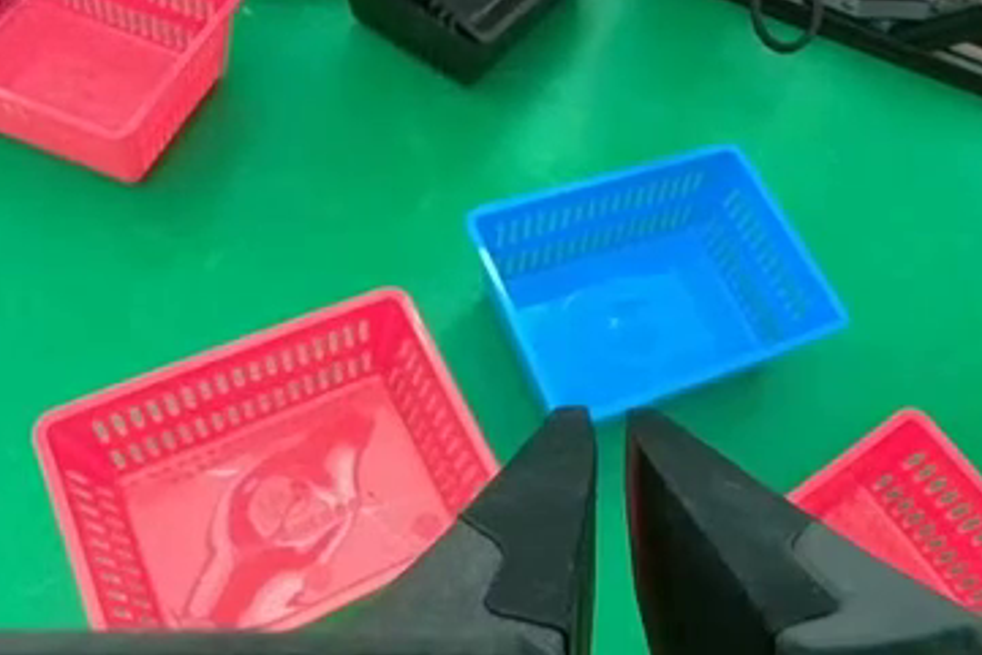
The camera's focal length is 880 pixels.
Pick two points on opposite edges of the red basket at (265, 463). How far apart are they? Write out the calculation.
Real size: about 15.1 cm
Opposite edges: (71, 557), (466, 409)
Size in pixels = sqrt((466 - 71)^2 + (557 - 409)^2) = 422 px
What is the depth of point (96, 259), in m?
0.426
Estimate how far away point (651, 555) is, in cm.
8.9
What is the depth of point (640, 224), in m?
0.465
